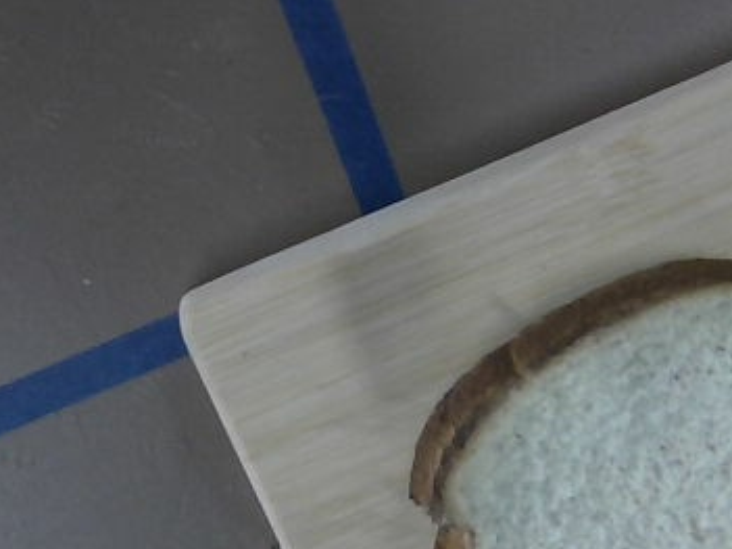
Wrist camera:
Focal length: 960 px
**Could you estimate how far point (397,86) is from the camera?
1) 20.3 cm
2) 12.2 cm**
1

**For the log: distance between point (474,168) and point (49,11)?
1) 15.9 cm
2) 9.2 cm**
2

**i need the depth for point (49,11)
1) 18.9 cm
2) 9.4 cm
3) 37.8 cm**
1

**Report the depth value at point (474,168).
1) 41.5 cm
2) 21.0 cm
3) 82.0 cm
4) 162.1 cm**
2

